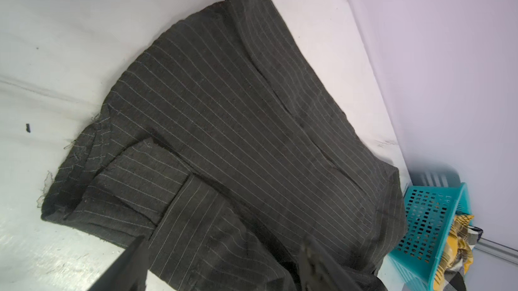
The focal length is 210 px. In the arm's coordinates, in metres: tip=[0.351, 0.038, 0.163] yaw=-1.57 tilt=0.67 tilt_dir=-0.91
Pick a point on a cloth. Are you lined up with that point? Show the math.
Cloth: at (220, 161)
Spot straight below the gripper: (148, 171)
Gap right in the picture ~ 0.085 m
Gap up in the picture ~ 0.000 m
Picture right, in the arm's axes = (cos(yaw), sin(yaw)) = (cos(-1.57), sin(-1.57)) = (0.001, -1.000)
Picture up, in the arm's axes = (-sin(yaw), cos(yaw)) = (1.000, 0.001)
Move = gap right * picture right + gap up * picture up = 0.085 * (0.001, -1.000) + 0.000 * (1.000, 0.001) = (0.000, -0.085) m
Goal = tip + move = (0.351, 0.038) + (0.000, -0.085) = (0.351, -0.047) m
Distance to move = sqrt(0.000**2 + (-0.085)**2) = 0.085 m
Lined up (within 0.02 m)? 0.085 >= 0.02, so no
